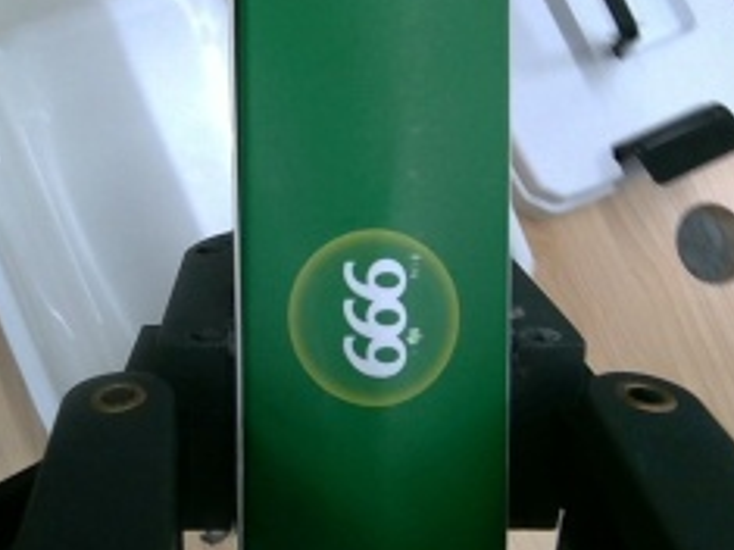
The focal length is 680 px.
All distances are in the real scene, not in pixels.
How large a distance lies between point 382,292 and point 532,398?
0.97 inches

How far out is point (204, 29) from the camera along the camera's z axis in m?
0.361

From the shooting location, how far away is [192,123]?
1.162 feet

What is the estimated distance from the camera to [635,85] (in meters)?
0.397

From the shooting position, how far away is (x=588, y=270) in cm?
40.9

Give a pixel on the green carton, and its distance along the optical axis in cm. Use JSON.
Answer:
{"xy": [373, 192], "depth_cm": 6.9}

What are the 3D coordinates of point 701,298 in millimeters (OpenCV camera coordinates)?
(195, 13, 427)

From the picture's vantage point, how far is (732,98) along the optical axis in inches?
16.28

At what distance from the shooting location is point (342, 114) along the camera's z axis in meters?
0.068

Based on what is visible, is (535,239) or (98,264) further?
(535,239)

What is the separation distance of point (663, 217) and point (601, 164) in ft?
0.222

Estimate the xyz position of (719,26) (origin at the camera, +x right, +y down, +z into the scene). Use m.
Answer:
(0.205, -0.146, 0.418)

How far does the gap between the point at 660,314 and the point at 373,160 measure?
390mm

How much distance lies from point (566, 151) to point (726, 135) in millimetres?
89

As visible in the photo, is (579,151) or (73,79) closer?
(73,79)

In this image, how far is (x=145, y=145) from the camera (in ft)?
1.135

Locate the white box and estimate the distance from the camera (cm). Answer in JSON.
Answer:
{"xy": [14, 173], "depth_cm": 32.5}

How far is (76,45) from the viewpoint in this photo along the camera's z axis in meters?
0.341
